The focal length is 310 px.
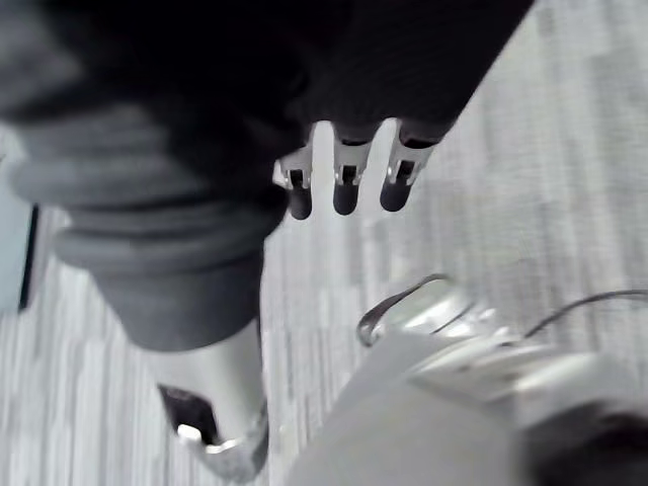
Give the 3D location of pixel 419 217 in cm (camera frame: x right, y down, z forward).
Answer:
(17.9, -6.7, 53.0)

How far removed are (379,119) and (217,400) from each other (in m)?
0.086

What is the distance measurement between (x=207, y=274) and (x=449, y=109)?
0.075 metres

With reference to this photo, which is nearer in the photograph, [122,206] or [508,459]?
[122,206]

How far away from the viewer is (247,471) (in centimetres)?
9.5

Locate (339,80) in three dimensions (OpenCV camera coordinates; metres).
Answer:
(0.005, -0.038, 0.066)

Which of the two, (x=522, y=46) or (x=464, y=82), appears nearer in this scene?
(x=464, y=82)

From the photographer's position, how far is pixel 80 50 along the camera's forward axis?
0.120 feet

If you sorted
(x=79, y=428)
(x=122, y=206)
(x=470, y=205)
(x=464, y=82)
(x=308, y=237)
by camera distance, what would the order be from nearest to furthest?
(x=122, y=206) < (x=464, y=82) < (x=470, y=205) < (x=308, y=237) < (x=79, y=428)

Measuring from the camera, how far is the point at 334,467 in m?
0.176

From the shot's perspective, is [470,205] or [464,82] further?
[470,205]

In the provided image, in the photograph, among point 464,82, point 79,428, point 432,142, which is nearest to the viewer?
point 464,82

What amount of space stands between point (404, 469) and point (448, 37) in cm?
18.8

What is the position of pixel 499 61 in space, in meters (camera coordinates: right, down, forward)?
(0.312, -0.333, 0.519)

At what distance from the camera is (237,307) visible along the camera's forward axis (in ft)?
0.219

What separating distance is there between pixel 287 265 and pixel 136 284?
576 mm

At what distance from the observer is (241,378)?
7.9 cm

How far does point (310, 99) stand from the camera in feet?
0.214

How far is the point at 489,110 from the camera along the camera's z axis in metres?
0.514

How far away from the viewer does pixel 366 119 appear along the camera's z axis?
8.2 cm

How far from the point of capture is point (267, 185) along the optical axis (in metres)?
0.063

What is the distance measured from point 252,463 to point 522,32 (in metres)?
0.714

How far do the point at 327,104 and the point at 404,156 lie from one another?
8.2 centimetres
